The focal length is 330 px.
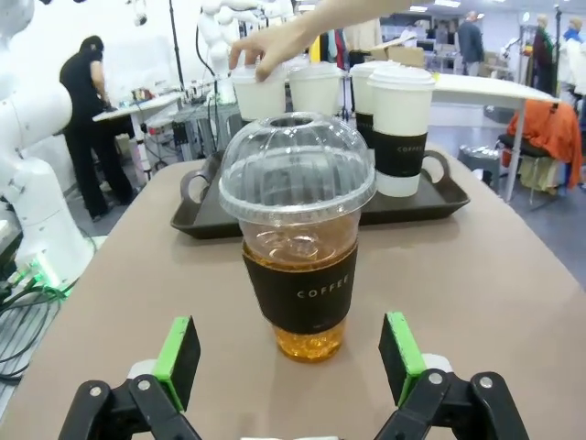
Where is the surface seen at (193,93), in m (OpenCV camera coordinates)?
(-0.757, -1.032, 2.294)

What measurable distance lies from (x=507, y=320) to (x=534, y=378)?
66 millimetres

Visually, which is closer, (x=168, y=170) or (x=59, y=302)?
(x=59, y=302)

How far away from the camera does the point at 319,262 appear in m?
0.18

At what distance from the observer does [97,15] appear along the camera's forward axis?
1.76 metres

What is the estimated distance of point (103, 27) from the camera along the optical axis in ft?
5.98

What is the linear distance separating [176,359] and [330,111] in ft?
1.55

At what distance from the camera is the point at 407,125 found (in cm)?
38.4

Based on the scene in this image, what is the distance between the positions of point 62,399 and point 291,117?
295 millimetres

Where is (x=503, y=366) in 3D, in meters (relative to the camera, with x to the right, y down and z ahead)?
(0.168, 0.109, 0.212)

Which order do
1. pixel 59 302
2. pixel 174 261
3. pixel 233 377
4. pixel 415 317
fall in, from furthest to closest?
1. pixel 59 302
2. pixel 174 261
3. pixel 415 317
4. pixel 233 377

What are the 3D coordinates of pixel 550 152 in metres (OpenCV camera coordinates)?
(1.912, -0.570, 1.891)

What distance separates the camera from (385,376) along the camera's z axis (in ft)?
0.75

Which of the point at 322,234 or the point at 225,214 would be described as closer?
the point at 322,234

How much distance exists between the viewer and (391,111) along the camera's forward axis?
0.38 meters

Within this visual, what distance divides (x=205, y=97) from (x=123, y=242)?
205.9cm

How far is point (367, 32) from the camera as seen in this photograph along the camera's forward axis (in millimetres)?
3625

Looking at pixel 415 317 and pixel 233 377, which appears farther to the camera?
pixel 415 317

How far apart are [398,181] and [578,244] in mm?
2131

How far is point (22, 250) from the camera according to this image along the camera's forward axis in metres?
0.53

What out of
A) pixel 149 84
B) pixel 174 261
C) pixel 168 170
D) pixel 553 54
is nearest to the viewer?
pixel 174 261

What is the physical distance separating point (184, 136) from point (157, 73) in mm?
512

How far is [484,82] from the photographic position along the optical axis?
65.95 inches
